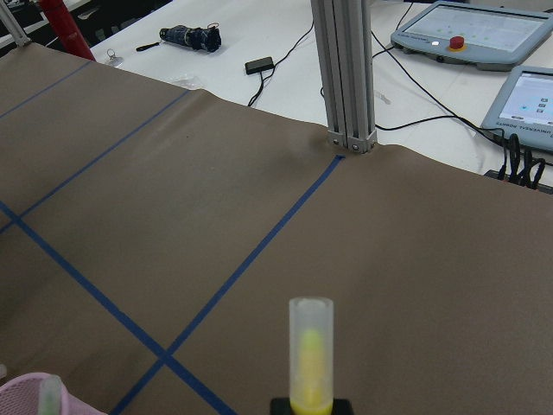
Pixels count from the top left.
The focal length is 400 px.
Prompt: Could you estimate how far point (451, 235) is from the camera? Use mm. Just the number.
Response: 456

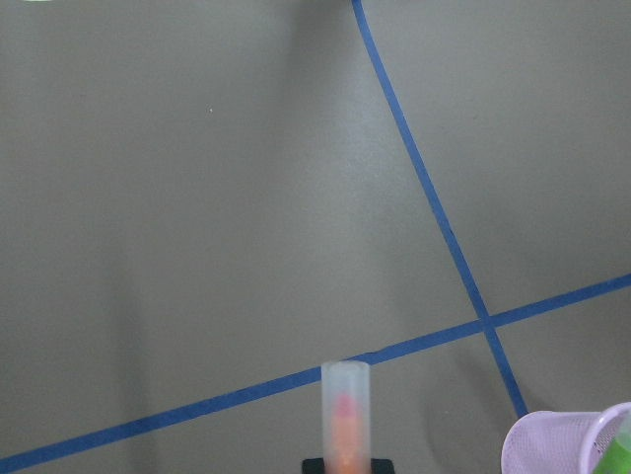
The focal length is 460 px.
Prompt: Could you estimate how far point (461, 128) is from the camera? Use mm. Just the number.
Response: 439

